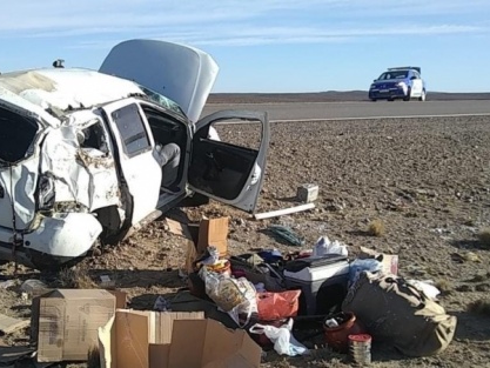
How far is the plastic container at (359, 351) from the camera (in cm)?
525.0
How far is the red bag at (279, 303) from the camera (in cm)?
574.6
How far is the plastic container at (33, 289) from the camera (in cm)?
650.8
